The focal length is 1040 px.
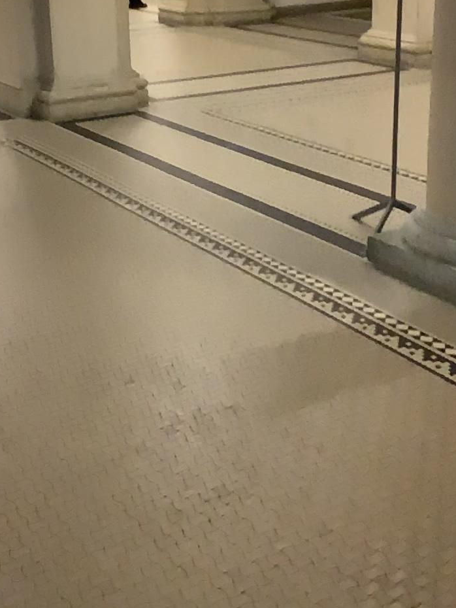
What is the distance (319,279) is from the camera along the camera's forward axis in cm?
419

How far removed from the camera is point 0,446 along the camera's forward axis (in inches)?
120

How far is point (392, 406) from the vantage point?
325 centimetres

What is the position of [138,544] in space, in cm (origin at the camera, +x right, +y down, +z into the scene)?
(-22, 58, 261)

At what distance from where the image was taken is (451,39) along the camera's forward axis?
3.97m

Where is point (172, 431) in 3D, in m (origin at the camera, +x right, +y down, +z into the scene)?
(-0.16, 0.37, 3.12)

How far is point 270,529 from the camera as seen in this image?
105 inches

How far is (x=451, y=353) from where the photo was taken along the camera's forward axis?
11.7ft

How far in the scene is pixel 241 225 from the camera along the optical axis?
4.73 metres

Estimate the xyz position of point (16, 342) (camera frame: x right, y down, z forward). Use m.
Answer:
(-0.74, 0.14, 3.68)

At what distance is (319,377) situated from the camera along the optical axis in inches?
135

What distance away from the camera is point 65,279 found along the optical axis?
419 centimetres
